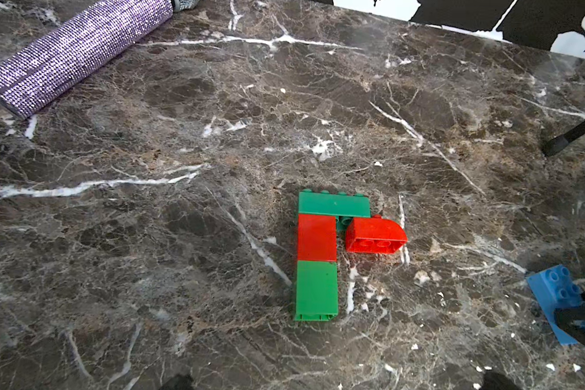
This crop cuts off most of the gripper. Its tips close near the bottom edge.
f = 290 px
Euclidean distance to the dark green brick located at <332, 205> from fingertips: 0.172 meters
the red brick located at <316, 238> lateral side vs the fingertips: left
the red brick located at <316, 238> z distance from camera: 0.239 meters
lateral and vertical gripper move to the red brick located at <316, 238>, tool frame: left: 0.013 meters / down: 0.033 meters
